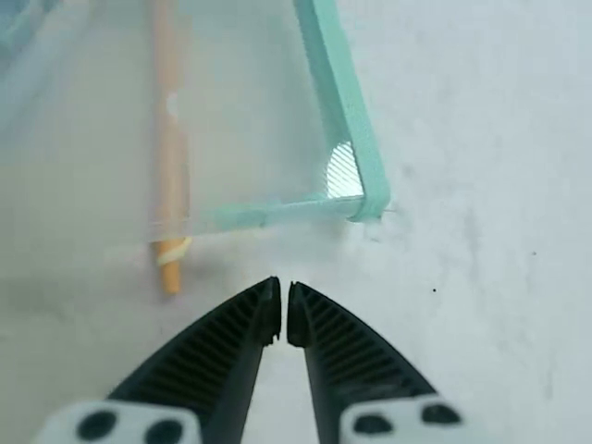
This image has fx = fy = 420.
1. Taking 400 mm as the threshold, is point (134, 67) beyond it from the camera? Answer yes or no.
no
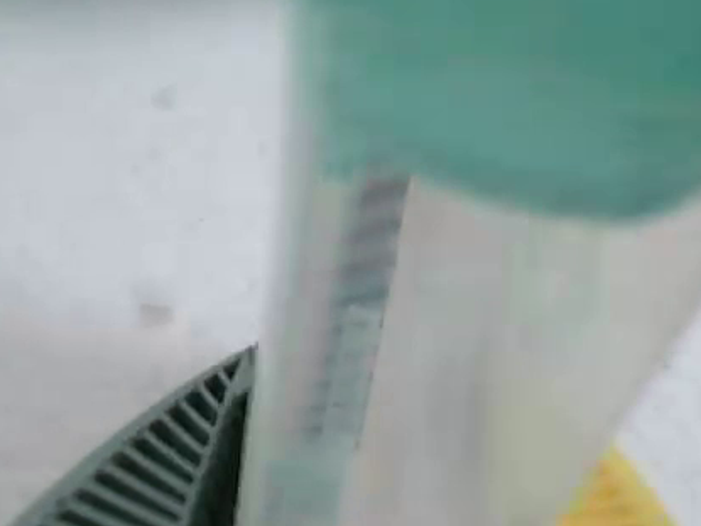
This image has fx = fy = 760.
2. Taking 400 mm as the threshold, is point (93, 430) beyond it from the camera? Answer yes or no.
no
